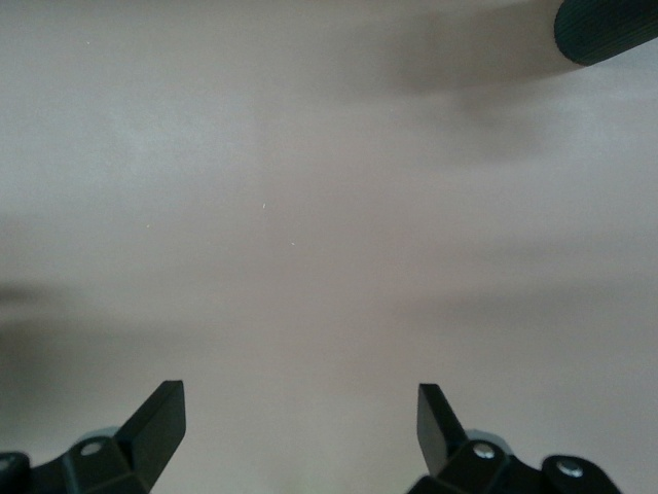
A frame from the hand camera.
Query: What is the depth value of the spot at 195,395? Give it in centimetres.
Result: 62.7 centimetres
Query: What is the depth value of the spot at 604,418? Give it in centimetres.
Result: 61.3 centimetres
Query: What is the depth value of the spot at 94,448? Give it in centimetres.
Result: 10.8 centimetres
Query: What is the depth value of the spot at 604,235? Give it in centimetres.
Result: 55.9 centimetres
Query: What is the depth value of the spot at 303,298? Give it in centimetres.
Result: 59.1 centimetres
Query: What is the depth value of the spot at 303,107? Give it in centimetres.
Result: 54.0 centimetres
